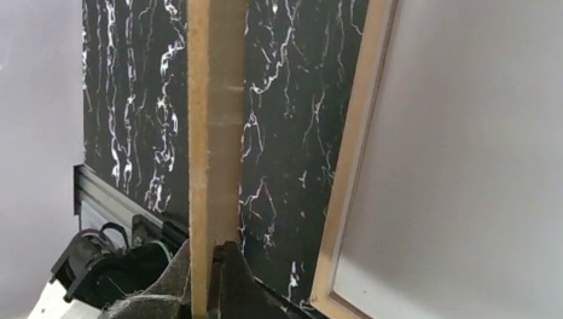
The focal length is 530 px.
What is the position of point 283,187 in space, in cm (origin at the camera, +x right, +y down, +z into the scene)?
(0.1, 2.9, 52.2)

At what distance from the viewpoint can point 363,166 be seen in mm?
443

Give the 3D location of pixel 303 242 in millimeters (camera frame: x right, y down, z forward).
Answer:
(21, 81, 510)

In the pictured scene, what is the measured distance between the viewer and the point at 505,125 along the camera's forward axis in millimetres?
359

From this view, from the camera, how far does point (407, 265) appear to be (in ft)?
1.393

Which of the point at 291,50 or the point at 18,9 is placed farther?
the point at 18,9

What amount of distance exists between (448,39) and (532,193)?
11.9cm

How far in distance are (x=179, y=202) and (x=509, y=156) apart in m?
0.420

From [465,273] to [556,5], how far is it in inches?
7.38

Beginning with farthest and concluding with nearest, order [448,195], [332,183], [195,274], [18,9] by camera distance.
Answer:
[18,9] > [332,183] > [448,195] > [195,274]

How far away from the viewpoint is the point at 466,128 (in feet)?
1.245

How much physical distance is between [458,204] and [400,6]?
15.2cm

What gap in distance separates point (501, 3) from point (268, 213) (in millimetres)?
290

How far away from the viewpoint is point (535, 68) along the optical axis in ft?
1.124

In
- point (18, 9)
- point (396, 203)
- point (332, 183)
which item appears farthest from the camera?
point (18, 9)

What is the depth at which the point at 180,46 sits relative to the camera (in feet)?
2.052

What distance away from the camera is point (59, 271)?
23.76 inches

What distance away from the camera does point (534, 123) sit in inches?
13.64

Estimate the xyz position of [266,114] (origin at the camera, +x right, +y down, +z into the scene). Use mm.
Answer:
(-16, -45, 528)

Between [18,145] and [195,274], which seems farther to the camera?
[18,145]

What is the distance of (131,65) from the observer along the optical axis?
0.719m

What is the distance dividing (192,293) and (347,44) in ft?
1.240
